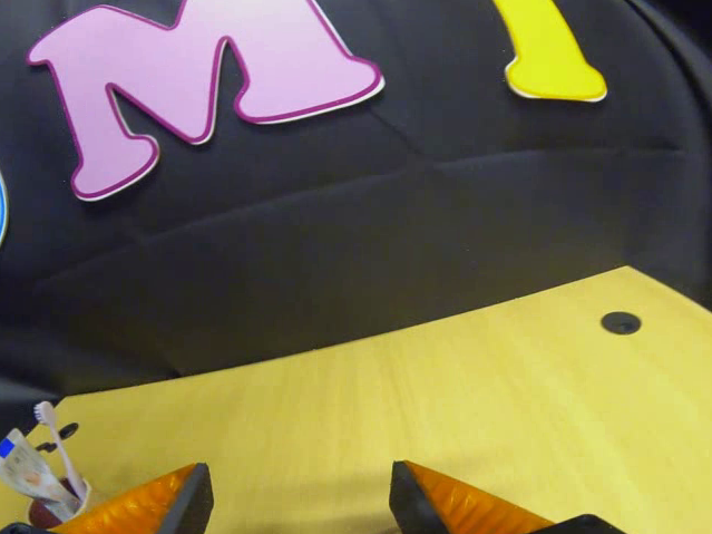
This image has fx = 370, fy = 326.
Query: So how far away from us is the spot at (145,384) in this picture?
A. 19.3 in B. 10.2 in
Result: A
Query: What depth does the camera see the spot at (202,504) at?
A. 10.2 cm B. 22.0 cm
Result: A
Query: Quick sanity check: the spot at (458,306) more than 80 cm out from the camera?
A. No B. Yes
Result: A
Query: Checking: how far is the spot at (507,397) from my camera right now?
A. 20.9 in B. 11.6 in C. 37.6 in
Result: B
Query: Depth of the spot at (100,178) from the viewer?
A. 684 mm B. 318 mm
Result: B
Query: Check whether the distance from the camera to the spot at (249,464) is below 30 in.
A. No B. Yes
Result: B
